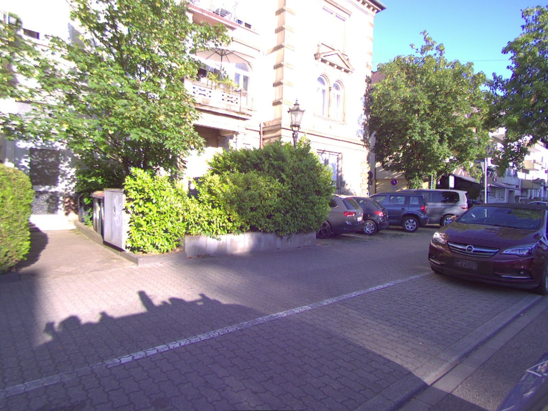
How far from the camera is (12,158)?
31.7 ft

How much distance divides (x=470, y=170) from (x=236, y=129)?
2215 centimetres

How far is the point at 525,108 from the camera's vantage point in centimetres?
1016

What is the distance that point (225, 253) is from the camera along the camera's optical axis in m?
7.52

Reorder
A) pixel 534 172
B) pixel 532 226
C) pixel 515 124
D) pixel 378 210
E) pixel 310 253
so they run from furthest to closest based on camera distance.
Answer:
pixel 534 172
pixel 378 210
pixel 515 124
pixel 310 253
pixel 532 226

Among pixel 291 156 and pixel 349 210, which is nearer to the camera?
pixel 291 156

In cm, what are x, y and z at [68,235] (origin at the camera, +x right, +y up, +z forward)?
(-566, -80, 919)

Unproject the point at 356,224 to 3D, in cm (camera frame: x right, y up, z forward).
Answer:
(263, -59, 1103)

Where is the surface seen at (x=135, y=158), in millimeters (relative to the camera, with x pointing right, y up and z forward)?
(-3347, 1101, 8122)

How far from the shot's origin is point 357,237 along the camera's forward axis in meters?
11.5

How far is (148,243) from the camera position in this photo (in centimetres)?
647

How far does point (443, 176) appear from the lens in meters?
27.8

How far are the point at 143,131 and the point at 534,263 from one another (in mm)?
6723

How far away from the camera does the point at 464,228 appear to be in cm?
621

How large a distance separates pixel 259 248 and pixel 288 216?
1038mm

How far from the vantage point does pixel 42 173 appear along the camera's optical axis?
10343 millimetres

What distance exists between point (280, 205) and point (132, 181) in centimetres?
350

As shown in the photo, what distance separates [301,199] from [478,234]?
400 centimetres

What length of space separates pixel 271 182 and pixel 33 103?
5.20m

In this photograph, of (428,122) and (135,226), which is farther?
(428,122)

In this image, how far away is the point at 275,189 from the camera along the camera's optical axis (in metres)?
8.32

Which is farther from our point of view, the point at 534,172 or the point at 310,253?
the point at 534,172

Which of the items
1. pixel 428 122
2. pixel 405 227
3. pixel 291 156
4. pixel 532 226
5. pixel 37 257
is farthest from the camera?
pixel 428 122
